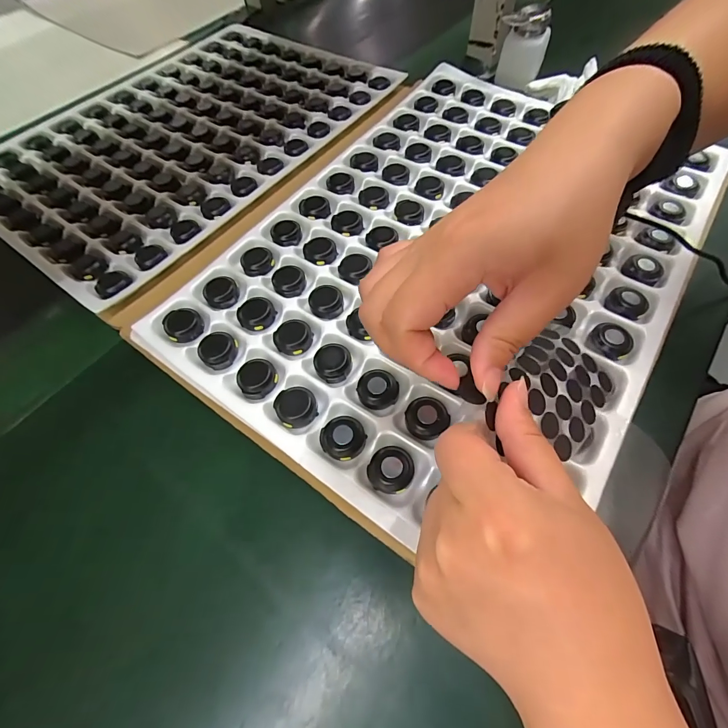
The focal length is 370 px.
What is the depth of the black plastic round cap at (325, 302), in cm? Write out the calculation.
Edge pixels: (308, 302), (343, 302)
Real size ≈ 3.0 cm
Size in pixels = 343 − 308 = 35 px
Distance from the camera = focal length × real size ÷ size in pixels = 370 × 3.0 ÷ 35 = 31.7 cm
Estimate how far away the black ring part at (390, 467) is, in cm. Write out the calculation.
Edge pixels: (366, 470), (414, 470)
Real size ≈ 3.2 cm
Size in pixels = 414 − 366 = 48 px
Distance from the camera = focal length × real size ÷ size in pixels = 370 × 3.2 ÷ 48 = 24.7 cm
